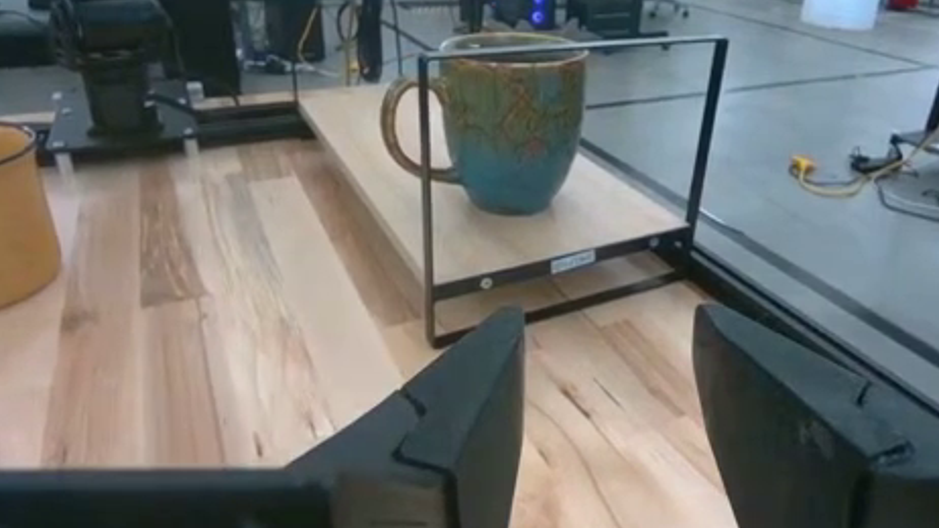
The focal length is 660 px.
After rotating the photo 90 degrees counterclockwise, is the speckled olive-and-teal glazed mug at pixel x=511, y=96 lower or higher than the black frame bar at pixel x=673, y=242? -> lower
Tap the black frame bar at pixel x=673, y=242 on its right side, camera view. Does the black frame bar at pixel x=673, y=242 end up closer or farther, relative to the speckled olive-and-teal glazed mug at pixel x=511, y=96? -> closer
